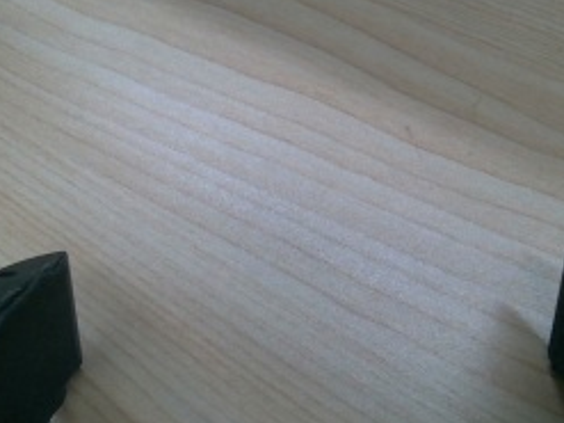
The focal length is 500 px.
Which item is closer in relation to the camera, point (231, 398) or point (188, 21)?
point (231, 398)

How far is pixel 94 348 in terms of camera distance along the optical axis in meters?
0.096

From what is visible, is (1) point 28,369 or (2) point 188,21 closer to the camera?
(1) point 28,369

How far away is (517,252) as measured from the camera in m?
0.108

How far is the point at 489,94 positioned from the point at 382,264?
5.7 centimetres

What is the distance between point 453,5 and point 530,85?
0.034m

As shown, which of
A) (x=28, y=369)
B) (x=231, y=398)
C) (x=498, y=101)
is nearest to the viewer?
(x=28, y=369)

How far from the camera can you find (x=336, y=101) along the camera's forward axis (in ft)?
0.418

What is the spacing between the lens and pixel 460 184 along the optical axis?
11.6 cm

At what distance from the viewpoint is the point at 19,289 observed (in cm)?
6.7

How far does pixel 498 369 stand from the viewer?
96mm

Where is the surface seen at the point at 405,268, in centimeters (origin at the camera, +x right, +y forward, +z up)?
(2.6, 10.6, -1.2)

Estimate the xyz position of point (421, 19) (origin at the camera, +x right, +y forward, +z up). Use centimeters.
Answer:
(3.9, 14.2, 5.4)

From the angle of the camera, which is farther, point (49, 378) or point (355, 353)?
point (355, 353)

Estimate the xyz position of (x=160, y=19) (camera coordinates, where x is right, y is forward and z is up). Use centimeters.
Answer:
(-3.4, 14.1, 5.4)

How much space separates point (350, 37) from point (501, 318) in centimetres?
8.3

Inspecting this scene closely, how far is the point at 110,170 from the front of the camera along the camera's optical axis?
116 millimetres

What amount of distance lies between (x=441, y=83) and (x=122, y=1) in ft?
0.305

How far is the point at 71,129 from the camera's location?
12.2cm

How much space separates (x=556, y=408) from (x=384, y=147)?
65 mm

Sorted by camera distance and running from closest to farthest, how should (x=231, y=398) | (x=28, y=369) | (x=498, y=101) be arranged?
(x=28, y=369), (x=231, y=398), (x=498, y=101)

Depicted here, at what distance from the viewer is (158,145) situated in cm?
12.0

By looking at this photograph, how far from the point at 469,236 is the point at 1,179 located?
10.8 cm
